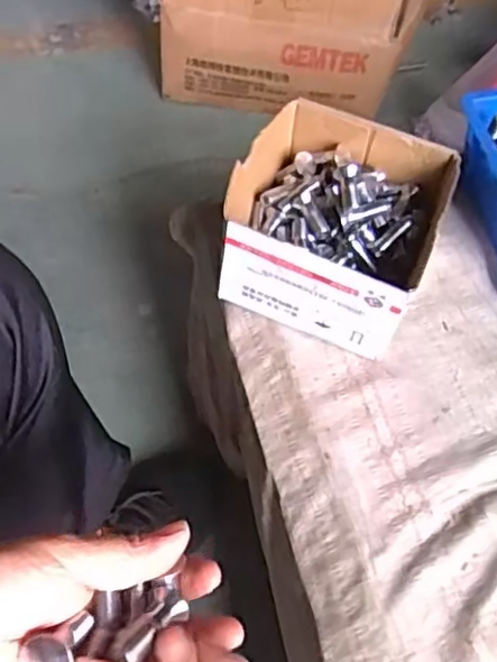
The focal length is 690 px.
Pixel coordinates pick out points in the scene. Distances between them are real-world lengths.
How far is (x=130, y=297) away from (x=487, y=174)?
48.0 cm

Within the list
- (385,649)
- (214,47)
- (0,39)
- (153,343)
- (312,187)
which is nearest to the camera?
(385,649)

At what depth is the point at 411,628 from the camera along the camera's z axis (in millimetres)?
391

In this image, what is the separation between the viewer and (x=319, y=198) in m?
0.524

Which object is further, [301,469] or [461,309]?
[461,309]

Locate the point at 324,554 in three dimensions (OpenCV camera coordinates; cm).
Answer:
(4.7, 13.7, 42.1)

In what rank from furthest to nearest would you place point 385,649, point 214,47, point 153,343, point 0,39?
point 0,39, point 214,47, point 153,343, point 385,649

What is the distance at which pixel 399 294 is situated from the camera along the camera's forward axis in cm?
42.9

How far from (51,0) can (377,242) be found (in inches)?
46.24

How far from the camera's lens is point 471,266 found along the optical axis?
21.97 inches

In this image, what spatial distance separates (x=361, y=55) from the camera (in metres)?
1.009

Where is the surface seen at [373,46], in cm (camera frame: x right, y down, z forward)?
(18.3, -41.7, 100.8)

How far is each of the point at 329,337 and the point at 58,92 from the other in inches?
31.67

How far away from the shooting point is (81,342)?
2.753ft

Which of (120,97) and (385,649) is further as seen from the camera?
(120,97)

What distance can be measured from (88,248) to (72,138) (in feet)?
0.716

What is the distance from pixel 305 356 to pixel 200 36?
0.699 metres

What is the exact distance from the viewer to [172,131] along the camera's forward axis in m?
1.076

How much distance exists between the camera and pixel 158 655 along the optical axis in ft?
0.862

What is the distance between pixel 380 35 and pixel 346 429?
0.741 m

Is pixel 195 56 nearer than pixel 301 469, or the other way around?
pixel 301 469

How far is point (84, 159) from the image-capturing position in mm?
1028

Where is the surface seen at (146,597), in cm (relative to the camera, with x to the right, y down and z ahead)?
(-4.3, 11.2, 28.9)
